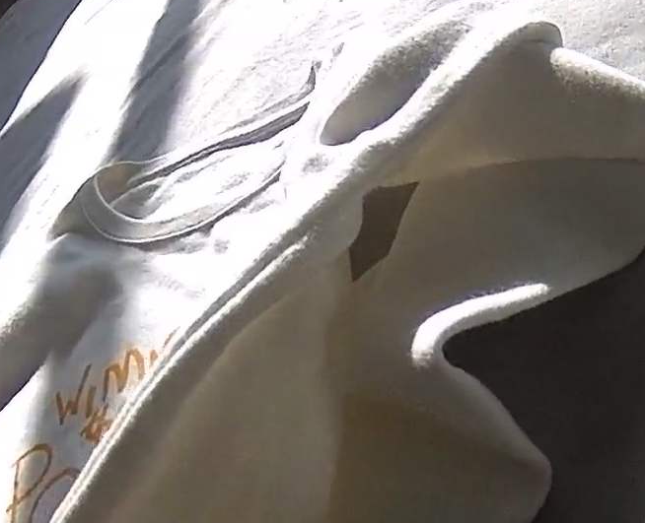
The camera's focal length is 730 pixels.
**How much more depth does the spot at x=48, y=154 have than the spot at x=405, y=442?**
42.6cm, approximately.

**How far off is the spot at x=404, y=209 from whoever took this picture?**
About 16.9cm.

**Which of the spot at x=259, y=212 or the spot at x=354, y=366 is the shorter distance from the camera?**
That would be the spot at x=354, y=366.

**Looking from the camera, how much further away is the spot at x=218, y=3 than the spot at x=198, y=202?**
22.5cm.

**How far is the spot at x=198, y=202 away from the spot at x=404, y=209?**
Around 18.3cm.

